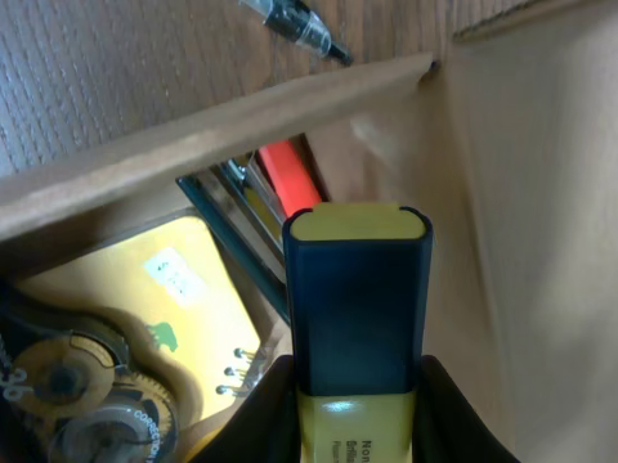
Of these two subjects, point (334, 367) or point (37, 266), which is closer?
point (334, 367)

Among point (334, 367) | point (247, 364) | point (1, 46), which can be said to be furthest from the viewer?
point (247, 364)

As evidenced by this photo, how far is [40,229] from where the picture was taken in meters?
0.141

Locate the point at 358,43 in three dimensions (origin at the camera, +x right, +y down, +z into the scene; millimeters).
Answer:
(20, -74, 162)

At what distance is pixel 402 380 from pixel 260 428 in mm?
29

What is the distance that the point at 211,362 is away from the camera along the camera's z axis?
158mm

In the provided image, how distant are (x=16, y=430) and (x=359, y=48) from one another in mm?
176

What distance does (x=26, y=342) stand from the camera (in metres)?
0.135

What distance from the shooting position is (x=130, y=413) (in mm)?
147

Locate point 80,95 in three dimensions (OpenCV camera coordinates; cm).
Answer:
(-7.3, -4.4, 14.1)

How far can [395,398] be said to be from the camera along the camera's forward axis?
3.11 inches

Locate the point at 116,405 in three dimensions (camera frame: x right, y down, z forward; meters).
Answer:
(-0.063, 0.058, 0.145)

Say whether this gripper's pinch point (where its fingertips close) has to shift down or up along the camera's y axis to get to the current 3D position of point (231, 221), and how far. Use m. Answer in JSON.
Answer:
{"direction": "up", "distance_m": 0.037}

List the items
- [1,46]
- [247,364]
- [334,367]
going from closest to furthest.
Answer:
[334,367] < [1,46] < [247,364]

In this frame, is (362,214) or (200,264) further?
(200,264)

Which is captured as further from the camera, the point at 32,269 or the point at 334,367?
the point at 32,269

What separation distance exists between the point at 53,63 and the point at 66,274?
0.215 ft

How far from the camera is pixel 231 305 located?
0.505ft

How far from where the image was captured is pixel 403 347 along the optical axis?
0.249 feet

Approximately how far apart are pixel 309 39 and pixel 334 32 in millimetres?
10

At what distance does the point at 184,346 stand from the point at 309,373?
88 millimetres

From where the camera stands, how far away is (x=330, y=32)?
15.7 centimetres

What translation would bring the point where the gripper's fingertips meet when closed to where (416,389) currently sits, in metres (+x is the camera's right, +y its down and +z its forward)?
(0.011, -0.003, -0.016)

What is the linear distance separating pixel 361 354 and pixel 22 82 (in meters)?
0.132

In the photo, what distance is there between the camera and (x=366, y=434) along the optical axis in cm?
8.2

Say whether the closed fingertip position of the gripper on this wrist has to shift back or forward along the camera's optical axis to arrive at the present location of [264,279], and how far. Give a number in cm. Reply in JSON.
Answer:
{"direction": "forward", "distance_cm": 6.1}

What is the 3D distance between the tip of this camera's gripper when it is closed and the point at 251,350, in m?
0.075
